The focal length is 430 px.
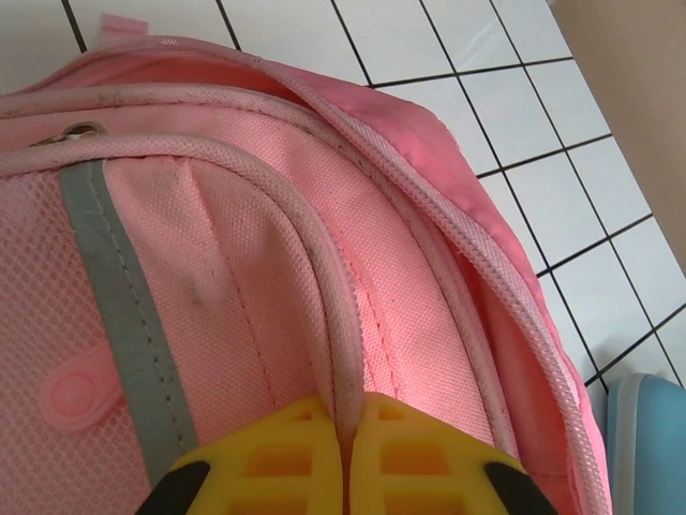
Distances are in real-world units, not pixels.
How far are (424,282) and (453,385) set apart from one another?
0.082 ft

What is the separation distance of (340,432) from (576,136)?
0.478m

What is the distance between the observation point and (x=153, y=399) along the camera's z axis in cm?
8.3

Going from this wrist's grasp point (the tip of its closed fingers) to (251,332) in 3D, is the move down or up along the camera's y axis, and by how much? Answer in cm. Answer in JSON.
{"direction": "up", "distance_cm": 2.0}

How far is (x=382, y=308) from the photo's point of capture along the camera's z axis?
95 millimetres

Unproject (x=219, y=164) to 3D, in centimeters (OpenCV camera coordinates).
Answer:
(-2.5, -1.9, 8.6)

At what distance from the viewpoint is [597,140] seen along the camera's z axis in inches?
18.19

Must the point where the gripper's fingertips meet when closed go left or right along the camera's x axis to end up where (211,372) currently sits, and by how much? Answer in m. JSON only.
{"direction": "left", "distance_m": 0.027}

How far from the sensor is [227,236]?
8.6 cm

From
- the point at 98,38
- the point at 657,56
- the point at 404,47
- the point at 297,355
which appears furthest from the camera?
the point at 657,56

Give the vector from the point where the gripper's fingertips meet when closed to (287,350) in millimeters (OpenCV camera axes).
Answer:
(-12, -16, -10)

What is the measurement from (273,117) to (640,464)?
1.208ft

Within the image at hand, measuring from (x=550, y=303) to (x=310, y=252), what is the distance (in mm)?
347

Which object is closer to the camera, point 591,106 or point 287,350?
point 287,350

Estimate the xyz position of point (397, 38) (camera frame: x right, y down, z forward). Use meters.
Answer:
(0.050, -0.199, 0.378)

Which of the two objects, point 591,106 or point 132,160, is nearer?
point 132,160

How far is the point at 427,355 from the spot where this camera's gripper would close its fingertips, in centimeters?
2.3

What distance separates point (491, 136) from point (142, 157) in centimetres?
36.9

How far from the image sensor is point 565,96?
1.507 ft

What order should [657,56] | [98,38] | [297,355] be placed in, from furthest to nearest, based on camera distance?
1. [657,56]
2. [98,38]
3. [297,355]

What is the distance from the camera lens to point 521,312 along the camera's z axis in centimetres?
8.6

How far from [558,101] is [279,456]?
496 millimetres

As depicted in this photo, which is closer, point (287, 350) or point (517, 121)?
point (287, 350)

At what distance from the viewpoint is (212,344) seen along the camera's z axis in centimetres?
8.6

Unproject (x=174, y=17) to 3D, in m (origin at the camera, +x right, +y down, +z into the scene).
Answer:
(-0.117, -0.170, 0.295)

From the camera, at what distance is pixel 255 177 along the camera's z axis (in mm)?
83

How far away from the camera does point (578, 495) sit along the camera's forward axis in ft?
0.297
